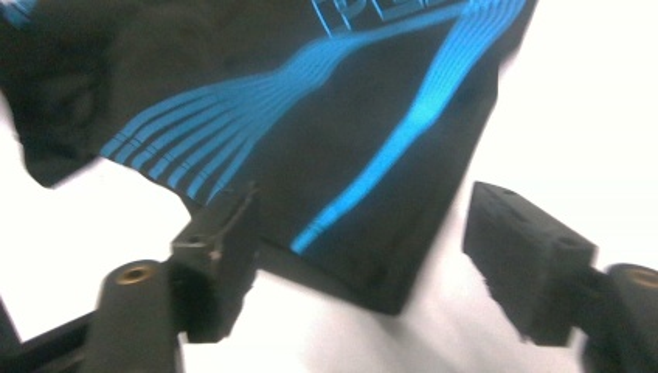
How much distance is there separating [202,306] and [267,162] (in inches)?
4.18

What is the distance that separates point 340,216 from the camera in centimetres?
14.7

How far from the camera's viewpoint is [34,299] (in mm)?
160

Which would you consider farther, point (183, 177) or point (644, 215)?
point (183, 177)

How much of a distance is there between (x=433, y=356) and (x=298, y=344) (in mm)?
50

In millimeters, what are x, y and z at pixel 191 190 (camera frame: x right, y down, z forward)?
(-67, 2, 166)

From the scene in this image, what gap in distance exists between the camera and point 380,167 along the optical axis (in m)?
0.156

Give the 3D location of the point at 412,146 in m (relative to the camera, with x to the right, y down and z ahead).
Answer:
(0.039, -0.018, 0.158)

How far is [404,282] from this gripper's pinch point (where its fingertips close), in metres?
0.041

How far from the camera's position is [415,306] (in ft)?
0.420

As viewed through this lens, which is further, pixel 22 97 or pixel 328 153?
pixel 22 97

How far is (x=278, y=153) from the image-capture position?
0.553ft

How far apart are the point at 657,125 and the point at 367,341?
15.4cm

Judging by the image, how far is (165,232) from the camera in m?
0.165

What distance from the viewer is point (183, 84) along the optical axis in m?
0.202

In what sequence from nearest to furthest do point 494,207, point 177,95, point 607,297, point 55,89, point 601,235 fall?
point 607,297
point 494,207
point 601,235
point 177,95
point 55,89

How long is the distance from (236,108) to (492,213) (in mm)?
145

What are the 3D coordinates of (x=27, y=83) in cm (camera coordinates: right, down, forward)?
(-21.8, -7.4, 24.2)

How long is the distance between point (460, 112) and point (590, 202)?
0.217 ft

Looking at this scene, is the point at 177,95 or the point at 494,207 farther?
the point at 177,95

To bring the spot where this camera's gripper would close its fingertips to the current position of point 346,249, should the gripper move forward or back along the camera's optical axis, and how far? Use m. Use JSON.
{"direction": "forward", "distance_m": 0.026}

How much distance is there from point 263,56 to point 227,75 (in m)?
0.025

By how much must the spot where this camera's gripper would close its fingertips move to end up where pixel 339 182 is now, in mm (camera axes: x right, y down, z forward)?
(-4, -8, 44)

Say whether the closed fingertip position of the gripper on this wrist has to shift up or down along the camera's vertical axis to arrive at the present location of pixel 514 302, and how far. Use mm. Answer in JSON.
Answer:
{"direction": "down", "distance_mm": 20}

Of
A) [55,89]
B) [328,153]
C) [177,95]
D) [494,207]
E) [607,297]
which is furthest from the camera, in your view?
[55,89]

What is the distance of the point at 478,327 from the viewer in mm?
121

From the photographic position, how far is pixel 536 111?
0.159 metres
